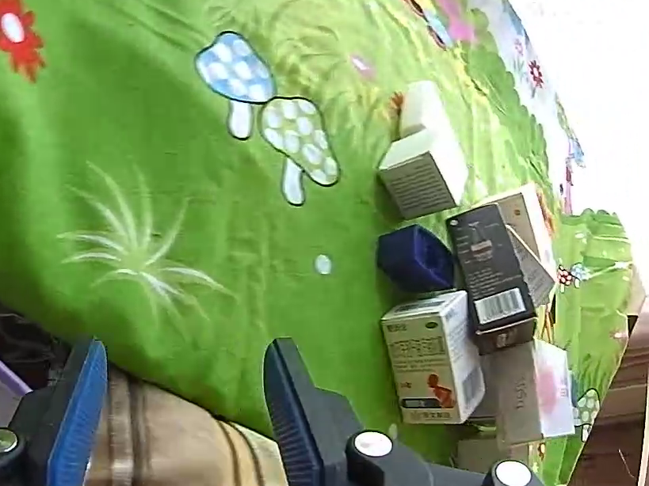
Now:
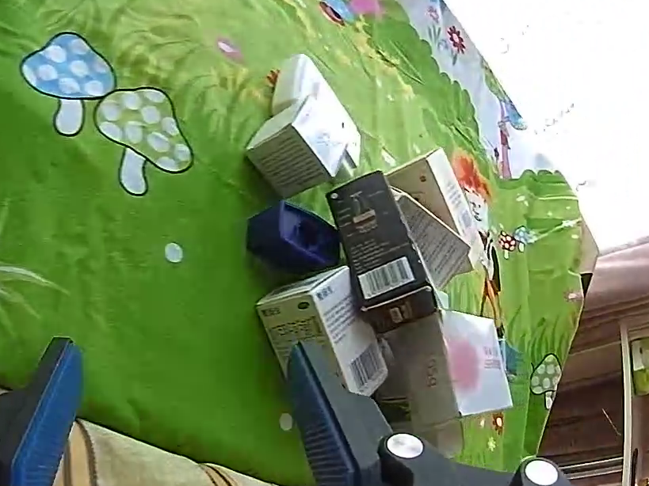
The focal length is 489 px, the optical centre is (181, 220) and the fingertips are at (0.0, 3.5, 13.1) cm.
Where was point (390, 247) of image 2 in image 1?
[504, 278]
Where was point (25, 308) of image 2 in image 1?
[199, 311]
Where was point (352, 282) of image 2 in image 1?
[469, 307]
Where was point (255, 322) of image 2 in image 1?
[379, 336]
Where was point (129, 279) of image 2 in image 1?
[287, 288]
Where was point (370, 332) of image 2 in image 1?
[476, 353]
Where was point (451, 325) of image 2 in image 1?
[539, 353]
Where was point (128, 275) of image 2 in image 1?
[286, 284]
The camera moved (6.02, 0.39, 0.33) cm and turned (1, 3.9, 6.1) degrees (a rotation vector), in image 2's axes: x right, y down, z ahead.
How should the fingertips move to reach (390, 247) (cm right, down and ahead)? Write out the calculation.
Same point in image 1: (504, 278)
Lens distortion: too large to triangulate
Depth ≈ 24.1 cm
Right of the camera ≈ 11.1 cm
Down from the camera ≈ 1.4 cm
From the fingertips = (right, down, depth) - fingertips = (11.1, 1.4, 24.1) - (0.0, 3.5, 13.1) = (11.1, -2.1, 11.0) cm
Between the fingers? no
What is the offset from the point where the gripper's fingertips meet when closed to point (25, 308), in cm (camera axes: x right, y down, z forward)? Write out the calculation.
Same point in image 1: (199, 311)
Lens distortion: small
Without the rotation = (199, 311) rotated by (-1, -3.9, -6.1) degrees = (176, 319)
Parallax in x = 176 - 25 = 151 px
Pixels from centre = 176 - 181 = -5 px
Depth = (focal length · move right - pixels from centre · move ahead) / parallax = (489 · 6.02 - (-5) · 0.33) / 151 = (2943.78 - (-1.65)) / 151 = 2945.43 / 151 = 19.5 cm
Right of the camera ≈ -6.5 cm
Down from the camera ≈ 3.7 cm
From the fingertips = (right, down, depth) - fingertips = (-6.5, 3.7, 19.5) - (0.0, 3.5, 13.1) = (-6.5, 0.2, 6.4) cm
Between the fingers? no
